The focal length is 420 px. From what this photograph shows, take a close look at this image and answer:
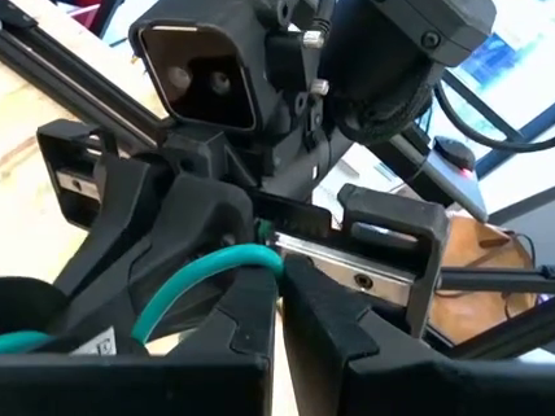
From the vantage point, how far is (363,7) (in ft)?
0.597

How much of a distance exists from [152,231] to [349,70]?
116 mm

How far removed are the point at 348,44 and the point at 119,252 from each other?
13.2 centimetres

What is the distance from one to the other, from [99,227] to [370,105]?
0.442 feet

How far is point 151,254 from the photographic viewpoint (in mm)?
132

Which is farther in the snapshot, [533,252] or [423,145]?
[533,252]

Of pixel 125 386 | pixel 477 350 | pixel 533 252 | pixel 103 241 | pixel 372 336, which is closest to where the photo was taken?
pixel 125 386

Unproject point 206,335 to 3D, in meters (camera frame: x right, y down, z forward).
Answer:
(-0.011, 0.019, 0.063)

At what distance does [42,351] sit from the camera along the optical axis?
4.22 inches

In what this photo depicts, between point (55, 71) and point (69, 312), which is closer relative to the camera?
point (69, 312)

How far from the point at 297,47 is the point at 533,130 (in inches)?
148.84

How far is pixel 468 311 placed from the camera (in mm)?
1234

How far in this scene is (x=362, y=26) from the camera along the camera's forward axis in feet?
0.605

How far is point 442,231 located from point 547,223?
1411mm

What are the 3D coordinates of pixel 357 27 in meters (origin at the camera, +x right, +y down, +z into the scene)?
(0.034, -0.078, 0.185)

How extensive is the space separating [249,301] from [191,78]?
10.5 cm

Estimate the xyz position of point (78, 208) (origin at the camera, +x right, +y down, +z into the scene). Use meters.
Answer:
(-0.102, 0.000, 0.205)

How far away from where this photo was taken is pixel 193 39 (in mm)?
139

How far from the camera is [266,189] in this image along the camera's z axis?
0.546 feet

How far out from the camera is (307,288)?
3.25 inches

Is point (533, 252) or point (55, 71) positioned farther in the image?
point (533, 252)

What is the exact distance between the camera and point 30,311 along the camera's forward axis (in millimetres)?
109

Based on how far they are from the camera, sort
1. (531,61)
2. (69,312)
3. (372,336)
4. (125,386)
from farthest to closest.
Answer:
(531,61) > (69,312) > (372,336) > (125,386)
